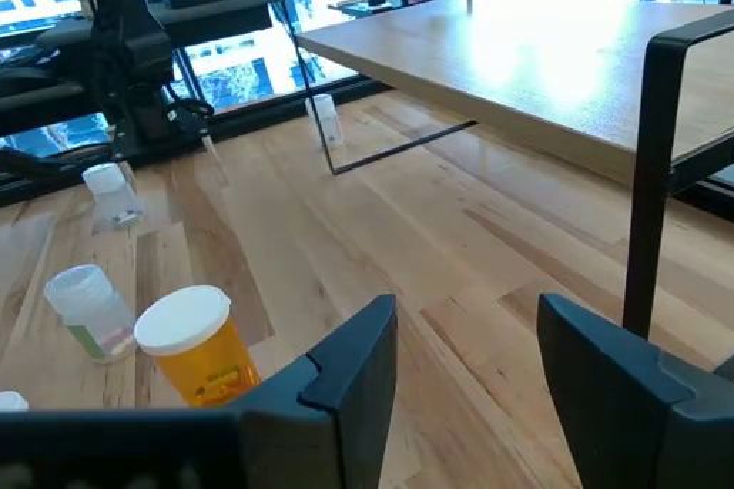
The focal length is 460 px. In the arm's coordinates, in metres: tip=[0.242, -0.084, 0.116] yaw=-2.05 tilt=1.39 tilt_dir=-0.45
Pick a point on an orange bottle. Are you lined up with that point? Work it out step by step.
Orange bottle: at (194, 338)
Spot straight below the gripper: below the picture
Error right in the picture ~ -0.135 m
Error up in the picture ~ 0.078 m
Picture right, in the arm's axes = (cos(yaw), sin(yaw)) = (cos(-2.05), sin(-2.05)) = (-0.461, -0.887)
Picture up, in the arm's axes = (-sin(yaw), cos(yaw)) = (0.887, -0.461)
Move = error right * picture right + error up * picture up = -0.135 * (-0.461, -0.887) + 0.078 * (0.887, -0.461) = (0.131, 0.084) m
Goal = tip + move = (0.242, -0.084) + (0.131, 0.084) = (0.373, 0.000) m
Length of the move = sqrt(0.131**2 + 0.084**2) = 0.156 m
Lined up (within 0.02 m)? 0.156 >= 0.02, so no
